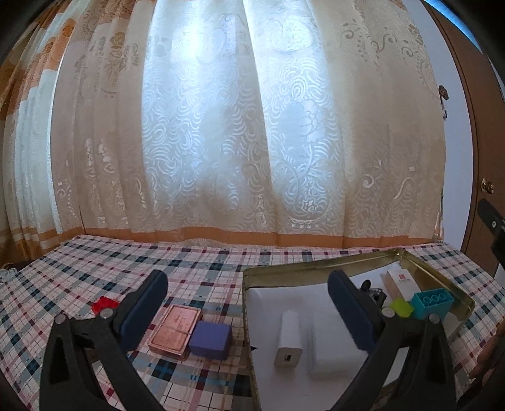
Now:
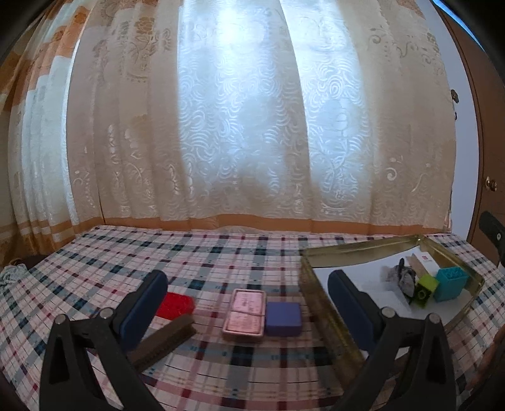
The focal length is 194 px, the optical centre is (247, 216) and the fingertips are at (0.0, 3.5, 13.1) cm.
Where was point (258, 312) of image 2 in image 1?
[185, 330]
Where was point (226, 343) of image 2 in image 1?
[153, 355]
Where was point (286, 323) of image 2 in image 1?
[209, 345]
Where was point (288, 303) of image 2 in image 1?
[220, 324]
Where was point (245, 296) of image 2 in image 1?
[180, 312]
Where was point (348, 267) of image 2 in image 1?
[303, 287]
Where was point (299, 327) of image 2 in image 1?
[222, 351]
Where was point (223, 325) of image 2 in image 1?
[151, 338]
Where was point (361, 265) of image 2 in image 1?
[319, 285]
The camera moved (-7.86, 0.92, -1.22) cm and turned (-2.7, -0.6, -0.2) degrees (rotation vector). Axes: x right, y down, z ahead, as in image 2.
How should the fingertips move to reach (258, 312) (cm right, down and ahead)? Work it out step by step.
Same point in image 1: (185, 330)
Lens distortion: too large to triangulate
Estimated depth ~ 19.9 cm
Right of the camera ~ 1.2 cm
Down from the camera ~ 10.8 cm
Offset = (right, down, depth) - fingertips = (1.2, 10.8, 19.9) - (0.0, 3.5, 13.1) = (1.2, 7.3, 6.8) cm
Between the fingers? no
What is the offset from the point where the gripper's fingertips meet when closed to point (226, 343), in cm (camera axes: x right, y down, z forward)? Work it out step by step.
Same point in image 1: (153, 355)
Lens distortion: too large to triangulate
Estimated depth ~ 17.3 cm
Right of the camera ~ -2.2 cm
Down from the camera ~ 13.5 cm
Offset = (right, down, depth) - fingertips = (-2.2, 13.5, 17.3) - (0.0, 3.5, 13.1) = (-2.2, 10.0, 4.2) cm
Between the fingers? no
